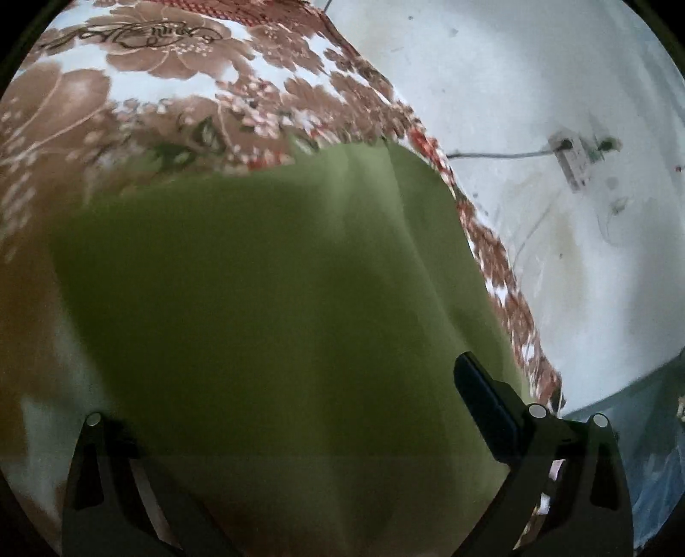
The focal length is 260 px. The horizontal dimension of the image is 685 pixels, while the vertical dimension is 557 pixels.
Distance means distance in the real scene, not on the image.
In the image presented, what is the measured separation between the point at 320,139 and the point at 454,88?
2.021ft

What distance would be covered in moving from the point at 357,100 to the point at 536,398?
43.01 inches

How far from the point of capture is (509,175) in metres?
0.614

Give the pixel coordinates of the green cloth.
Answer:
[266, 274]

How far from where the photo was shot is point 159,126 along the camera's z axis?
0.304ft

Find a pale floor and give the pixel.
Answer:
[534,86]

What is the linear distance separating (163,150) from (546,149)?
2.806 ft

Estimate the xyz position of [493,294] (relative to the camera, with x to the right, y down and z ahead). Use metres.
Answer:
(0.382, 0.030, 0.610)

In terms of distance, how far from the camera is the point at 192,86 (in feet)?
0.389

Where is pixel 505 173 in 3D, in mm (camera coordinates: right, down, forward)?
(459, -317, 616)

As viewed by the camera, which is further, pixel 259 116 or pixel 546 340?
pixel 546 340

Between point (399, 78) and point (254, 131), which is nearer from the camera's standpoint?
point (254, 131)

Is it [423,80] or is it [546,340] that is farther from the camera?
[546,340]

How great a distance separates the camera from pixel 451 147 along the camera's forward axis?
0.646 meters

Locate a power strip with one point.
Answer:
(577, 154)

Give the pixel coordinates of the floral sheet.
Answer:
(141, 107)

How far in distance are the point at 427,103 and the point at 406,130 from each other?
0.205m

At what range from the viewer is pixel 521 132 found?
21.13 inches

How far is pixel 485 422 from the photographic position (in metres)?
0.075

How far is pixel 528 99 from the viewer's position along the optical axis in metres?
0.475

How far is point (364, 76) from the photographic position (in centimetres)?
50.2
